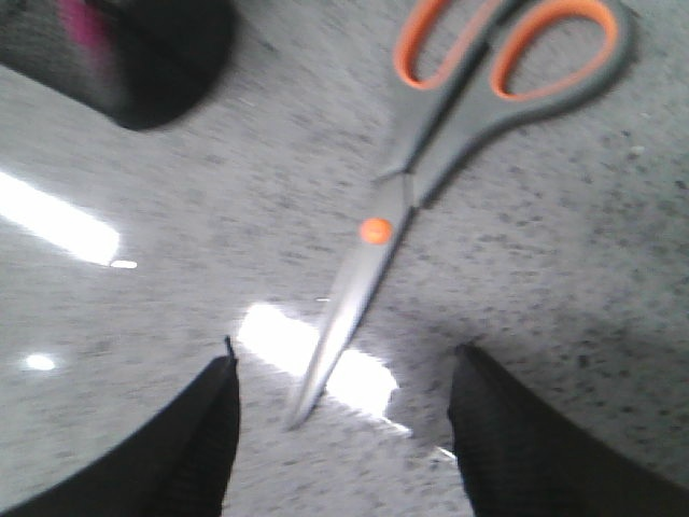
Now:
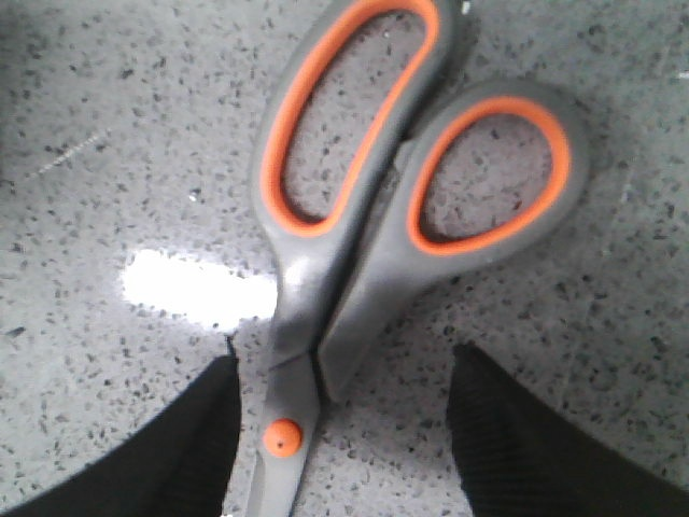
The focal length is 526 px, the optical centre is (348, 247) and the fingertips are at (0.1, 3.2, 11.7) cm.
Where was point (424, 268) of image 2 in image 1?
[499, 109]
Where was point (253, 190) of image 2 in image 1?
[388, 65]
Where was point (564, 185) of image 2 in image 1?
[610, 50]
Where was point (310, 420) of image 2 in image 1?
[397, 222]
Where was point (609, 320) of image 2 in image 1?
[642, 166]
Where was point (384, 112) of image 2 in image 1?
[488, 4]
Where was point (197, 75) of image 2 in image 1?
out of view
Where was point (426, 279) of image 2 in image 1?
[500, 116]
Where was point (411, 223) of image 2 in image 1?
[495, 80]
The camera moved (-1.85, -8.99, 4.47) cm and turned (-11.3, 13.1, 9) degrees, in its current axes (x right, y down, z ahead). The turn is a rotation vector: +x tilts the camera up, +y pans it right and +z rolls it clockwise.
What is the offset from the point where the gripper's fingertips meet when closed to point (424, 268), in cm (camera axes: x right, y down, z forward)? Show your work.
In image 1: (499, 109)
Lens distortion: small
With the camera's turn undone = (499, 109) rotated by (11.3, -13.1, -9) degrees = (349, -16)
Disparity in y = -16 - 268 = -284 px
Pixels from centre = -16 - 247 = -263 px
Depth = (focal length * move down - pixels from centre * move ahead) / disparity = (526 * (-8.99) - (-263) * 4.47) / (-284) = (-4728.74 - (-1175.61)) / (-284) = -3553.13 / (-284) = 12.5 cm
Right of the camera = (x - centre x) * depth / focal length = (424 - 348) * 12.5 / 526 = 1.8 cm
Down from the camera = (y - centre y) * depth / focal length = (268 - 247) * 12.5 / 526 = 0.5 cm
Offset = (right, down, depth) - fingertips = (1.8, 0.5, 12.5) - (0.1, 3.2, 11.7) = (1.7, -2.7, 0.8) cm
If I closed now, would that point be between the fingertips? no
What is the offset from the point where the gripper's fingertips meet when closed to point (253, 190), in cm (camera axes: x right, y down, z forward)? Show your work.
In image 1: (388, 65)
Lens distortion: small
With the camera's turn undone = (388, 65) rotated by (11.3, -13.1, -9) degrees = (224, -60)
Disparity in y = -60 - 190 = -250 px
Pixels from centre = -60 - 247 = -307 px
Depth = (focal length * move down - pixels from centre * move ahead) / disparity = (526 * (-8.99) - (-307) * 4.47) / (-250) = (-4728.74 - (-1372.29)) / (-250) = -3356.45 / (-250) = 13.4 cm
Right of the camera = (x - centre x) * depth / focal length = (253 - 348) * 13.4 / 526 = -2.4 cm
Down from the camera = (y - centre y) * depth / focal length = (190 - 247) * 13.4 / 526 = -1.5 cm
Offset = (right, down, depth) - fingertips = (-2.4, -1.5, 13.4) - (0.1, 3.2, 11.7) = (-2.5, -4.7, 1.7) cm
If I closed now, would that point be between the fingertips? no
